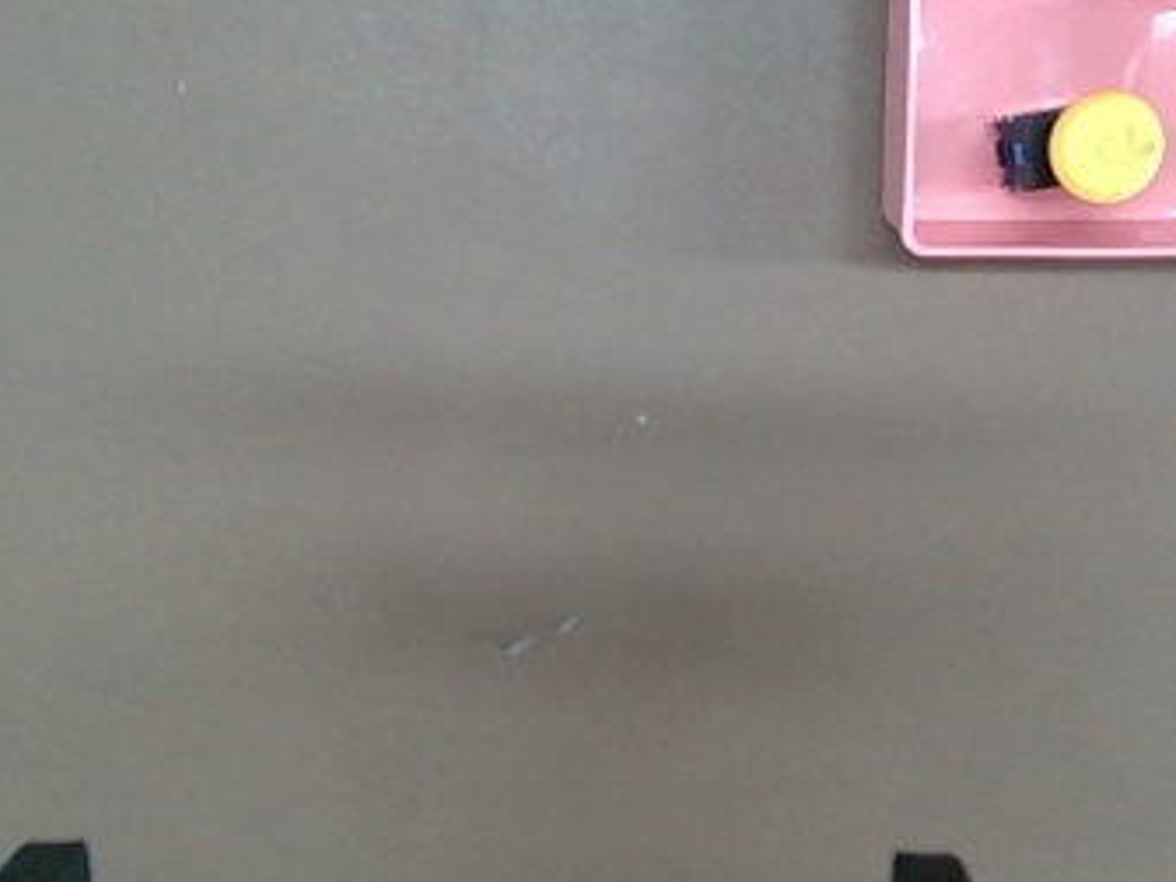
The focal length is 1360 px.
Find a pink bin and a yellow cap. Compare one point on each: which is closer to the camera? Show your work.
Pink bin: at (999, 22), depth ~ 53.7 cm
Yellow cap: at (1111, 141), depth ~ 46.7 cm
Depths: 46.7 < 53.7
Closer to the camera: yellow cap
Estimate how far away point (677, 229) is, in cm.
55.2
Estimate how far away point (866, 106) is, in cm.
54.4
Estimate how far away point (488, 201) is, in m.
0.549
